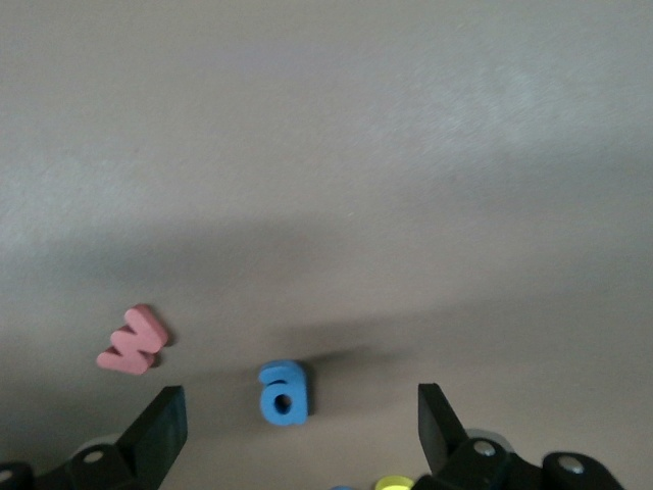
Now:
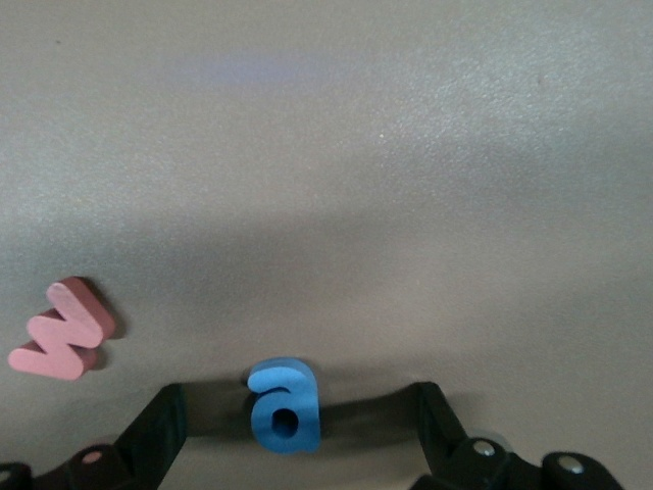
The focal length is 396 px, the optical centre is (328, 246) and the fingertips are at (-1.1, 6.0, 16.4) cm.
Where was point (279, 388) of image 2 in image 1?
[279, 380]
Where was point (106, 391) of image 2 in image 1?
[160, 382]
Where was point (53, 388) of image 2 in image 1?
[123, 380]
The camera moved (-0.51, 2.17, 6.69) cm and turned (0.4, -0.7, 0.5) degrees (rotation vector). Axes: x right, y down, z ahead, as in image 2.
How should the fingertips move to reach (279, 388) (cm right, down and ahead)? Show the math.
In image 1: (279, 380)
Lens distortion: small
Without the rotation = (279, 380) rotated by (-0.4, 0.7, -0.5) degrees = (285, 383)
Shift in x = 285 - 279 = 6 px, too small to triangulate
Estimated depth ≈ 13.9 cm
Right of the camera = (x - centre x) * depth / focal length = (279 - 328) * 13.9 / 396 = -1.7 cm
Down from the camera = (y - centre y) * depth / focal length = (388 - 246) * 13.9 / 396 = 5.0 cm
Offset = (right, down, depth) - fingertips = (-1.7, 5.0, 13.9) - (-1.1, 6.0, 16.4) = (-0.6, -1.0, -2.5) cm
Between the fingers? maybe
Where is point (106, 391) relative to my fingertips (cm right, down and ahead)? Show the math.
In image 1: (160, 382)
Lens distortion: small
Without the rotation = (160, 382) rotated by (-0.4, 0.7, -0.5) degrees = (166, 386)
Shift in x = 166 - 106 = 60 px
Pixels from centre = 166 - 328 = -162 px
Depth = (focal length * move right - pixels from centre * move ahead) / shift = (396 * (-0.51) - (-162) * 6.69) / 60 = (-201.96 - (-1083.78)) / 60 = 881.82 / 60 = 14.7 cm
Right of the camera = (x - centre x) * depth / focal length = (106 - 328) * 14.7 / 396 = -8.2 cm
Down from the camera = (y - centre y) * depth / focal length = (391 - 246) * 14.7 / 396 = 5.4 cm
Offset = (right, down, depth) - fingertips = (-8.2, 5.4, 14.7) - (-1.1, 6.0, 16.4) = (-7.1, -0.6, -1.7) cm
Between the fingers? no
